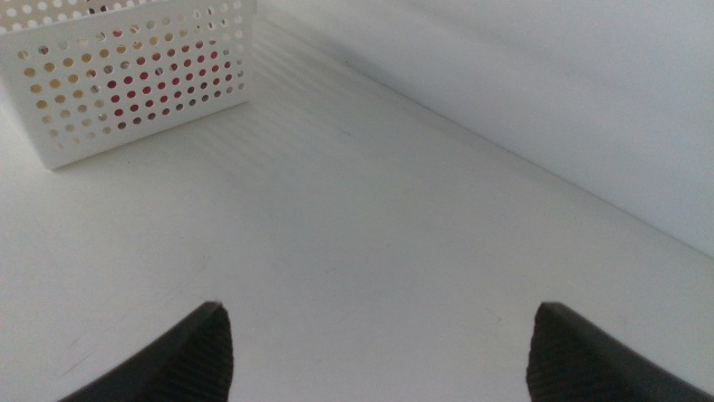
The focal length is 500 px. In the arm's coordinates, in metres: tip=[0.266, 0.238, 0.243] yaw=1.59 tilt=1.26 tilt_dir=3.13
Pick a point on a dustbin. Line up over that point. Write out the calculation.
Dustbin: pixel (133, 77)
Where the gripper would land: below the image
Error right in the image ≈ -0.209 m
Error up in the image ≈ 0.375 m
Image right, in the arm's axes = (cos(yaw), sin(yaw)) = (cos(1.59), sin(1.59)) = (-0.019, 1.000)
Image up, in the arm's axes = (-sin(yaw), cos(yaw)) = (-1.000, -0.019)
Move = error right × image right + error up × image up = -0.209 × (-0.019, 1.000) + 0.375 × (-1.000, -0.019) = (-0.371, -0.216) m
Target = tip + move = (0.266, 0.238) + (-0.371, -0.216) = (-0.105, 0.022) m
Length of the move = √((-0.371)² + (-0.216)²) = 0.429 m
Already lined up (within 0.02 m)? 0.429 ≥ 0.02, so no
